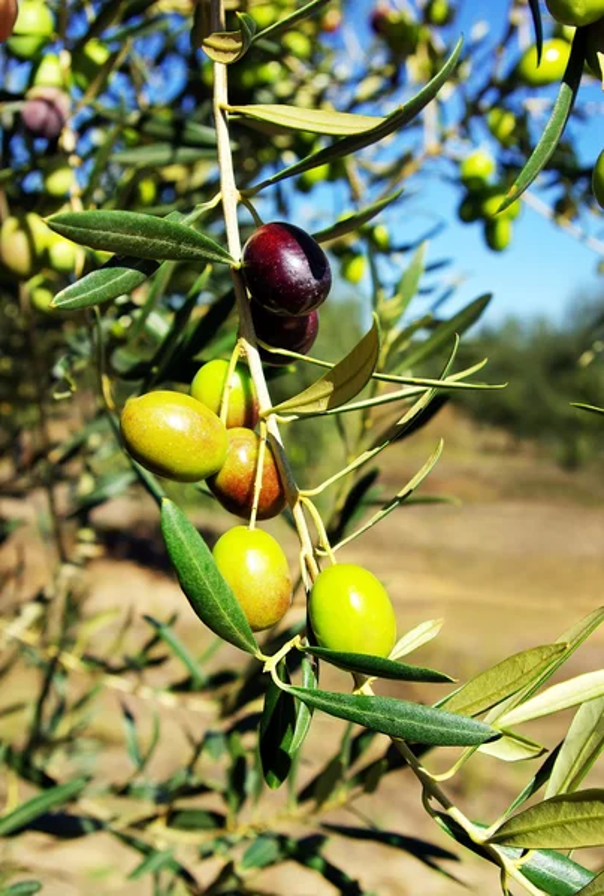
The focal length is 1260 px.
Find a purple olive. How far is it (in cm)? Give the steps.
Position in the image: (286, 269)
Endpoints: (259, 227), (313, 309)
Size in the image = √((313 − 259)² + (309 − 227)²) = 98 px
Actual size ≈ 2.2 cm
Depth = focal length × actual size / size in the image = 1260 × 2.2 / 98 = 28.3 cm
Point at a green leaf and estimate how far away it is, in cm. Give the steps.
Position in the image: (398, 717)
Endpoints: (281, 686), (497, 735)
Size in the image = √((497 − 281)² + (735 − 686)²) = 221 px
Actual size ≈ 4.3 cm
Depth = focal length × actual size / size in the image = 1260 × 4.3 / 221 = 24.5 cm
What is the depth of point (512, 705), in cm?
27.0
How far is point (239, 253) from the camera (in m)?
0.28
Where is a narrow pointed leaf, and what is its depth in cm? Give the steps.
Position in the image: (374, 132)
Endpoints: (250, 194), (461, 51)
Size in the image = √((461 − 250)² + (194 − 51)²) = 255 px
Actual size ≈ 5.6 cm
Depth = focal length × actual size / size in the image = 1260 × 5.6 / 255 = 27.7 cm
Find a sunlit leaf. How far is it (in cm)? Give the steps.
Position in the image: (204, 580)
Endpoints: (162, 502), (251, 653)
Size in the image = √((251 − 162)² + (653 − 502)²) = 175 px
Actual size ≈ 3.5 cm
Depth = focal length × actual size / size in the image = 1260 × 3.5 / 175 = 25.2 cm
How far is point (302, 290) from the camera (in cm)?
27.5
